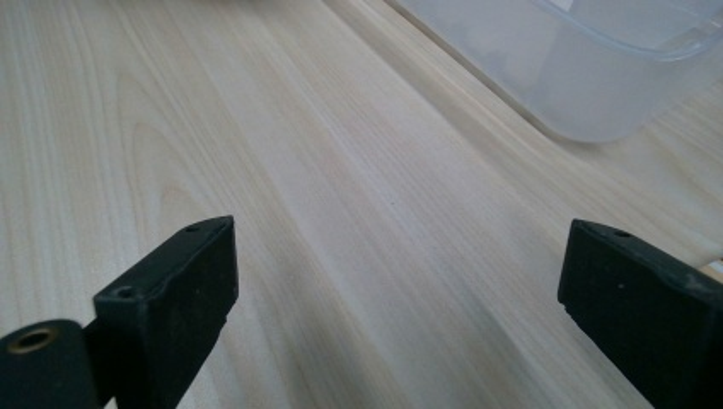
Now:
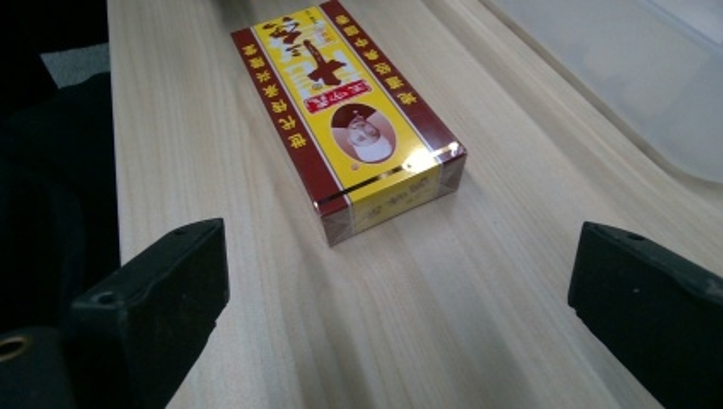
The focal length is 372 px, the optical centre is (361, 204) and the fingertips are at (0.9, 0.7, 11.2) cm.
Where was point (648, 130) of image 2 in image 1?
[528, 99]
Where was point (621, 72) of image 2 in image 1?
[499, 47]
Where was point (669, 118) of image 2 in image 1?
[542, 86]
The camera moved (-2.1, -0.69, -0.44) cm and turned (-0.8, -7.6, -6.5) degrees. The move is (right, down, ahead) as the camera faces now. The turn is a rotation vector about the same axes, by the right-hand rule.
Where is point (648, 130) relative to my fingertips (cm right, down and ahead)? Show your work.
Match in image 1: (528, 99)
Lens distortion: small
Corrected for the turn = (528, 99) rotated by (0.8, 7.6, 6.5) degrees = (605, 109)
Shift in x = 605 - 648 = -43 px
Pixels from centre = 605 - 361 = 244 px
Depth = (focal length · move right - pixels from centre · move ahead) / shift = (372 · (-2.1) - 244 · (-0.44)) / (-43) = (-781.2 - (-107.36)) / (-43) = -673.84 / (-43) = 15.7 cm
Right of the camera ≈ 12.3 cm
Down from the camera ≈ -3.2 cm
Offset = (right, down, depth) - fingertips = (12.3, -3.2, 15.7) - (0.9, 0.7, 11.2) = (11.4, -3.9, 4.5) cm
Is that point where the fingertips would close? no
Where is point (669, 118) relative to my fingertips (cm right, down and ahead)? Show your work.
Match in image 1: (542, 86)
Lens distortion: small
Corrected for the turn = (542, 86) rotated by (0.8, 7.6, 6.5) degrees = (623, 96)
Shift in x = 623 - 669 = -46 px
Pixels from centre = 623 - 361 = 262 px
Depth = (focal length · move right - pixels from centre · move ahead) / shift = (372 · (-2.1) - 262 · (-0.44)) / (-46) = (-781.2 - (-115.28)) / (-46) = -665.92 / (-46) = 14.5 cm
Right of the camera ≈ 12.2 cm
Down from the camera ≈ -3.4 cm
Offset = (right, down, depth) - fingertips = (12.2, -3.4, 14.5) - (0.9, 0.7, 11.2) = (11.3, -4.1, 3.3) cm
Is that point where the fingertips would close? no
